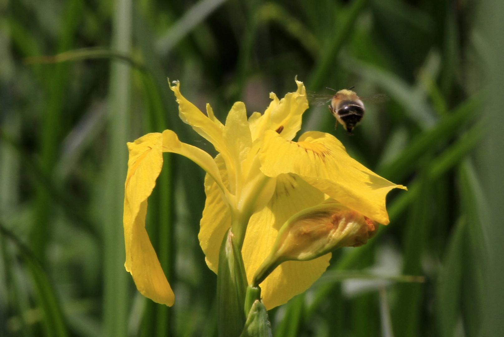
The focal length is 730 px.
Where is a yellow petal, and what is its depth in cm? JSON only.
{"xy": [135, 219], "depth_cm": 18.0}
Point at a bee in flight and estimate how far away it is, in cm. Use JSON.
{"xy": [346, 106], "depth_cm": 24.7}
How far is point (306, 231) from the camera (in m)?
0.185
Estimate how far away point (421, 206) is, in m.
0.271
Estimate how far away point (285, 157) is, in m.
0.182
